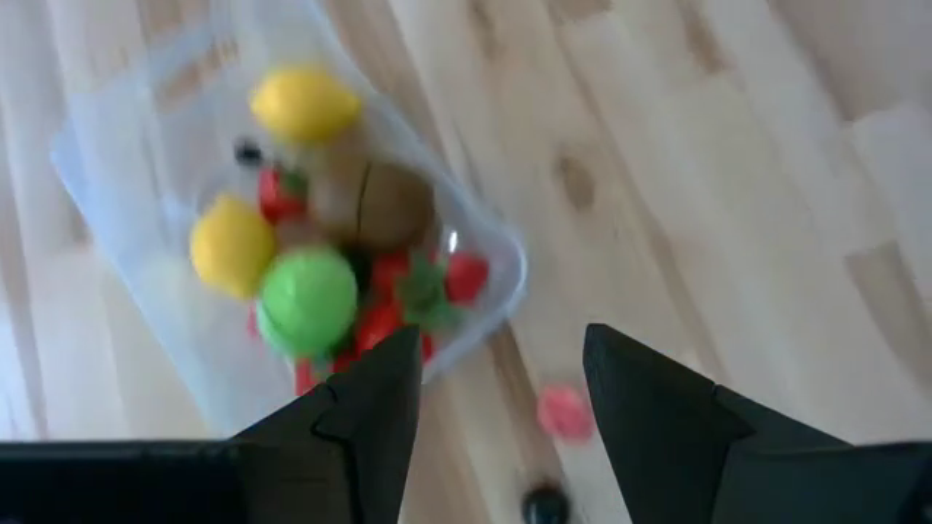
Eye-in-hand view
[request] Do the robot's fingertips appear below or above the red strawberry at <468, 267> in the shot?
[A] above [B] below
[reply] B
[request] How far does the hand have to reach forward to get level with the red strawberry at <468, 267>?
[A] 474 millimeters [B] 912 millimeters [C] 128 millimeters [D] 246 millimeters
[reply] C
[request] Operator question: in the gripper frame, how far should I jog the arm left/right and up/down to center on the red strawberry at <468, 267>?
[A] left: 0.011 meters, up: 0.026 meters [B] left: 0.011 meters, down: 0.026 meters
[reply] B
